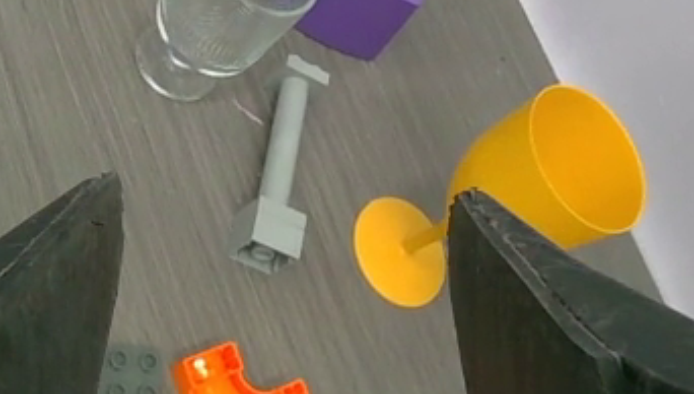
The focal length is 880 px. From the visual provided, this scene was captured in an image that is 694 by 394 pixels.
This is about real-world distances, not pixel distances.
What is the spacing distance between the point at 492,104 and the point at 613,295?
0.62 m

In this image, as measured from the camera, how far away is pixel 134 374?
44.6 cm

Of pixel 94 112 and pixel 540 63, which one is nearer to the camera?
pixel 94 112

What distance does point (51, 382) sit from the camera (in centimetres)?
10.7

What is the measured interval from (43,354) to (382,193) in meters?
0.51

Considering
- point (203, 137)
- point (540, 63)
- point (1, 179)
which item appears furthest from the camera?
point (540, 63)

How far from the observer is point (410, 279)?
585 mm

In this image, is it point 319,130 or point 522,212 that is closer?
point 522,212

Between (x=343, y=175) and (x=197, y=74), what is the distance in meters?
0.13

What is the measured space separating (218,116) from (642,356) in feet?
1.58

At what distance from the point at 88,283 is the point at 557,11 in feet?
2.36

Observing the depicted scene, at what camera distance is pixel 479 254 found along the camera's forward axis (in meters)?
0.12

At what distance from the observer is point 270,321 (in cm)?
51.5

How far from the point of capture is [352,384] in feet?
1.75

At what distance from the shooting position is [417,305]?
0.58 metres

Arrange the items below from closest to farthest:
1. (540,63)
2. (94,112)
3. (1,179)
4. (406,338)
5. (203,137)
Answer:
(1,179)
(94,112)
(203,137)
(406,338)
(540,63)

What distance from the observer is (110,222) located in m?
0.14

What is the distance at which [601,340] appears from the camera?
0.274 ft

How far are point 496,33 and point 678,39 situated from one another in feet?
0.48

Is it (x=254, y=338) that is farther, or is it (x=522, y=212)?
(x=254, y=338)

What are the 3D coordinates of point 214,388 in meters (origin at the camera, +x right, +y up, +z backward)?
(-0.069, -0.098, -0.462)

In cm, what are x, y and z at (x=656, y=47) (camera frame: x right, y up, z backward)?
(25.4, 12.4, -72.7)

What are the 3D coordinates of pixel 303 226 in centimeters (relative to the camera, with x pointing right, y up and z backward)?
(-2.6, -1.6, -51.2)
